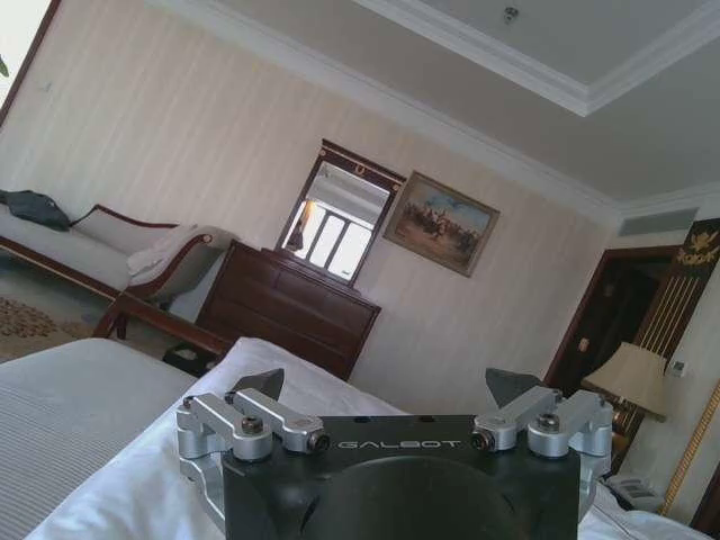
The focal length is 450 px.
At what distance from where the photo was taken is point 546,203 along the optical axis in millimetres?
3635

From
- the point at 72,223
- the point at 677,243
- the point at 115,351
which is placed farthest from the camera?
the point at 72,223

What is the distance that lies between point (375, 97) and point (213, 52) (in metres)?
1.322

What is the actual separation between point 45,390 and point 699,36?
260.0 cm

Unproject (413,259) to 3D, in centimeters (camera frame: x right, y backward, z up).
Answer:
(42.5, -359.4, 12.7)

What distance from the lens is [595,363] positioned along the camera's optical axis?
3.439 m

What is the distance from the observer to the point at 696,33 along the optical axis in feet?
5.976

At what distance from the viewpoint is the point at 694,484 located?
2033 millimetres

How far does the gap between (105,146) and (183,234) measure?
1.220 m

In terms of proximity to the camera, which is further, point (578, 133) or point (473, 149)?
point (473, 149)

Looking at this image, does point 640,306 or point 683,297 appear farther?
point 640,306

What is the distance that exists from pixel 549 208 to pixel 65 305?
11.912 ft

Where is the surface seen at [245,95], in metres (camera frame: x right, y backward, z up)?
(-0.910, -3.496, 1.424)

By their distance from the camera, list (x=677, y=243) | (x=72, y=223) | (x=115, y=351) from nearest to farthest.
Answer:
(x=115, y=351)
(x=677, y=243)
(x=72, y=223)

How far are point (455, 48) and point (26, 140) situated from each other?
325.6 cm

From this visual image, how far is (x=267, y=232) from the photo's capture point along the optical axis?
11.577ft

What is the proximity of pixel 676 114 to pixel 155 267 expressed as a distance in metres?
3.097

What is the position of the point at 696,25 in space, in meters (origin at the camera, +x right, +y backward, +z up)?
(1.388, -1.820, 1.031)

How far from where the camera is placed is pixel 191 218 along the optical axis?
3494 mm

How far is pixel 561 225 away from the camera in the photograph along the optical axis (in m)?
3.646

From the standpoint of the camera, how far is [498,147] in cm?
357.7

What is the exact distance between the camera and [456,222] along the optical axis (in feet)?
11.802

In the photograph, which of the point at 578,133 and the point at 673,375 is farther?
the point at 578,133
